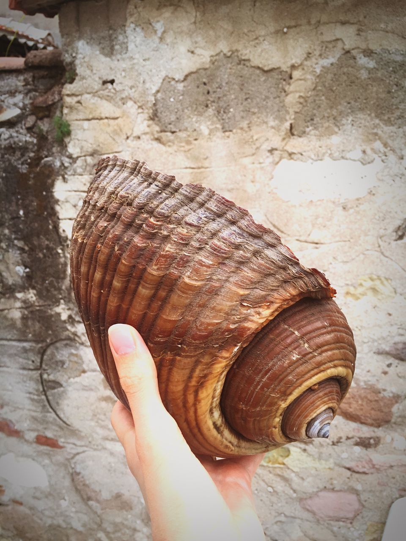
> I want to know how far point (159, 302) is from the camera. Reply in plain English.
Close to 26.1 centimetres.
> Tell me how far it is between the large seashell at (209, 311) and point (159, 302). Reply in plain English.
Close to 2.8 centimetres.
> Estimate the distance between the camera and the large seashell. Reply in plain English.
25.4 centimetres, roughly.
> Checking: how far is point (310, 340) from my camera right now? Reply in plain English.
It's roughly 26.9 centimetres from the lens.
> camera to point (128, 202) distance pls
Reply in plain English.
That's 27.4 centimetres.
> From where this photo was taken, how far away is point (162, 344)? Reply in plain English.
Approximately 26.2 centimetres.
